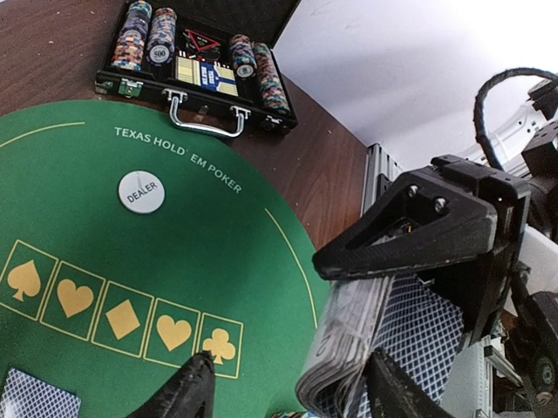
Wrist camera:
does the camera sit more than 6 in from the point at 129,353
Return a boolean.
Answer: True
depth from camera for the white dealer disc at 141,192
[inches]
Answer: ~10.4 in
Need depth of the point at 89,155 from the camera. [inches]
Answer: ~9.6 in
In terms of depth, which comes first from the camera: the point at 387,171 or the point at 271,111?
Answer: The point at 271,111
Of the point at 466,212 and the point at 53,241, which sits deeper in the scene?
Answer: The point at 53,241
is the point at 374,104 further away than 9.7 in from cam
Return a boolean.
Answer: True
